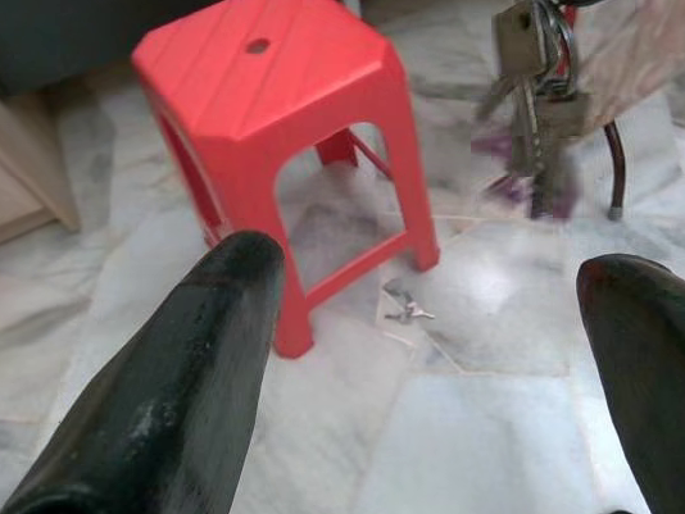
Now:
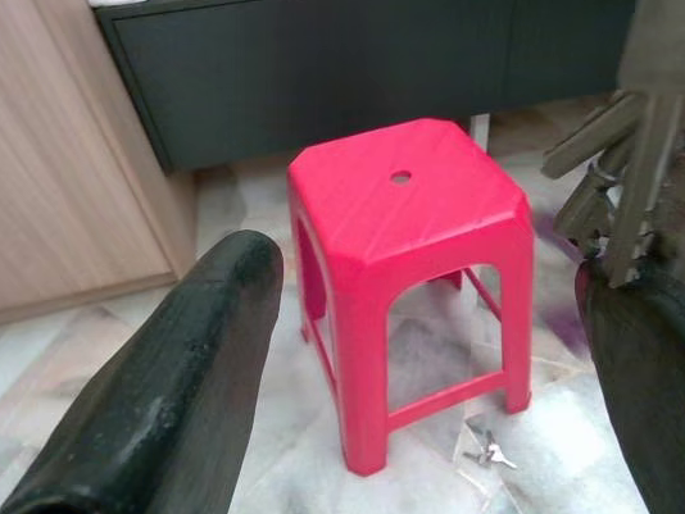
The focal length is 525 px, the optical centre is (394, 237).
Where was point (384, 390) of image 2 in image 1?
[291, 271]
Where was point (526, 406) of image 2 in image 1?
[437, 262]
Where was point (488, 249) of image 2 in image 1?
[361, 105]
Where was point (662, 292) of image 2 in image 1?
on the gripper
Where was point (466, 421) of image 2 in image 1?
[383, 287]
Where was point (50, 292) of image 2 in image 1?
out of view
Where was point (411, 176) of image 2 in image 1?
[268, 43]
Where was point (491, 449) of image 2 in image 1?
[410, 306]
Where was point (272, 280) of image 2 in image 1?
on the gripper
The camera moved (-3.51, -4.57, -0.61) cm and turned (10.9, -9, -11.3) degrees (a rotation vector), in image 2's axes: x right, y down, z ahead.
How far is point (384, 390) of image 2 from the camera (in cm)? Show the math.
Match in image 1: (291, 271)
Lens distortion: small
Corrected for the turn = (291, 271) rotated by (-10.9, 9, 11.3) degrees = (358, 358)
Disparity in y = 358 - 390 = -32 px
Pixels from centre = 358 - 237 = 121 px
Depth = (focal length * move down - pixels from centre * move ahead) / disparity = (525 * (-4.57) - 121 * (-0.61)) / (-32) = (-2399.25 - (-73.81)) / (-32) = -2325.44 / (-32) = 72.7 cm
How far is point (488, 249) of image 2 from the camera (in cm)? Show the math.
Match in image 1: (361, 105)
Lens distortion: small
Corrected for the turn = (361, 105) rotated by (-10.9, 9, 11.3) degrees = (459, 211)
Disparity in y = 211 - 249 = -38 px
Pixels from centre = 211 - 237 = -26 px
Depth = (focal length * move down - pixels from centre * move ahead) / disparity = (525 * (-4.57) - (-26) * (-0.61)) / (-38) = (-2399.25 - 15.86) / (-38) = -2415.11 / (-38) = 63.6 cm
